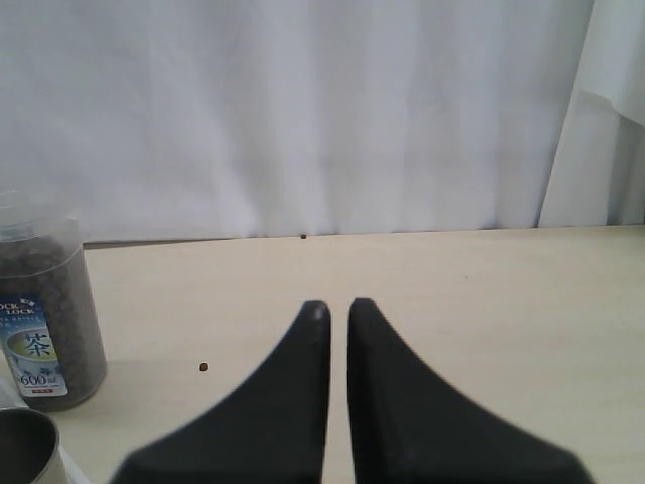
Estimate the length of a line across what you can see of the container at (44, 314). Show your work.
Real size ~ 18.1 cm
Edges: (20, 192), (64, 410)
Size in the image = sqrt((64 - 20)**2 + (410 - 192)**2) = 222 px
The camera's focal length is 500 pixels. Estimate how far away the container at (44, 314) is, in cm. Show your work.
Distance from the camera = focal length * real size / size in the image = 500 * 18.1 / 222 = 40.8 cm
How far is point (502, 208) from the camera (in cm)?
71.6
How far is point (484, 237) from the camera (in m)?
0.708
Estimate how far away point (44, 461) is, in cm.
30.7
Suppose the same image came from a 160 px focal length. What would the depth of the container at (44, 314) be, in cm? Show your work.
Distance from the camera = focal length * real size / size in the image = 160 * 18.1 / 222 = 13.0 cm
